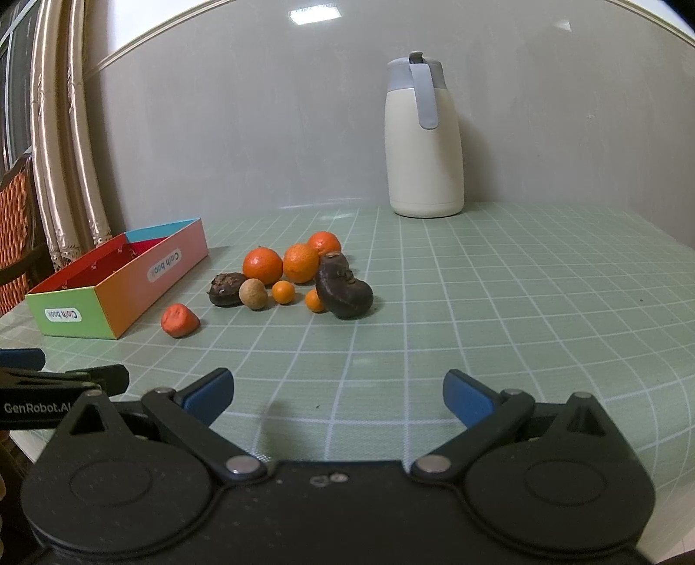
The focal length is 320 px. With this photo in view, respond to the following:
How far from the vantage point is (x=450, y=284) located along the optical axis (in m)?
0.280

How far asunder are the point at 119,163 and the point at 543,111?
1.014 meters

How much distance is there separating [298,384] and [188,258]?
29.6cm

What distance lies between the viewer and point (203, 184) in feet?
2.173

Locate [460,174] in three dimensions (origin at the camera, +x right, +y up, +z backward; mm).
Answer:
(193, 193, -462)

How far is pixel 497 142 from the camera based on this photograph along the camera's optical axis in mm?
510

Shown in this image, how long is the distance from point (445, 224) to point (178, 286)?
1.225 feet

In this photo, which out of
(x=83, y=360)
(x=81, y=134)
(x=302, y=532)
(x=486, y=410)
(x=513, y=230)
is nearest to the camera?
(x=302, y=532)

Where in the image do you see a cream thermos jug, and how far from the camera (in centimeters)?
(425, 139), 42.1 centimeters

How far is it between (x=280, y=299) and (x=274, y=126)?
18.29 inches

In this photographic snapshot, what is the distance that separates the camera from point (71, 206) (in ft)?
2.063

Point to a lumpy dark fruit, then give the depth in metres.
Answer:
(344, 287), 0.242 metres

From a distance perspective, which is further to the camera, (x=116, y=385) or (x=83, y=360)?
(x=83, y=360)

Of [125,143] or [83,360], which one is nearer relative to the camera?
[83,360]

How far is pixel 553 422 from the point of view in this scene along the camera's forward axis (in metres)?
0.064

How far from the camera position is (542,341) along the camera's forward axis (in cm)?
18.5

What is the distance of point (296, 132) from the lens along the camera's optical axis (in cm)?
57.8

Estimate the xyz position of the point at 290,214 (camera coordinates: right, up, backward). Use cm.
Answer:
(-9.4, 16.0, -61.6)

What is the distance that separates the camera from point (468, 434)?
65mm
